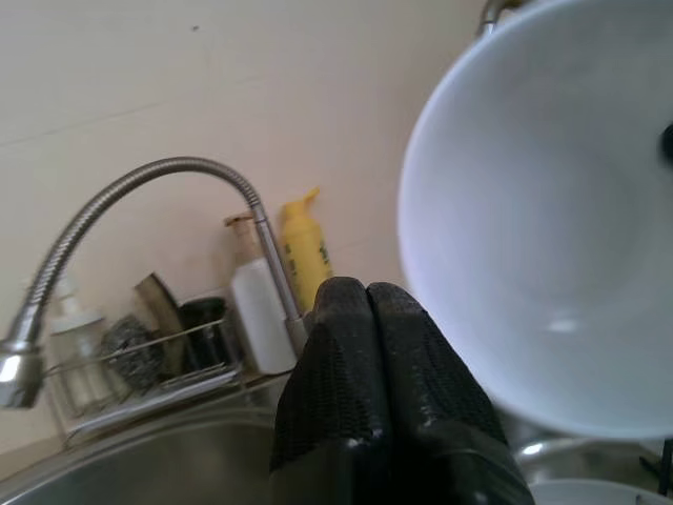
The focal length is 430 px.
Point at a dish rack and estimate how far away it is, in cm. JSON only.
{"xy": [124, 404], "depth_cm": 44.8}
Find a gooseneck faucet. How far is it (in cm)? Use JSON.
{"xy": [22, 363], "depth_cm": 26.7}
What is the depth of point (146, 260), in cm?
50.9
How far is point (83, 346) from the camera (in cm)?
45.2
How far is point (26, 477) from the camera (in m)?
0.398
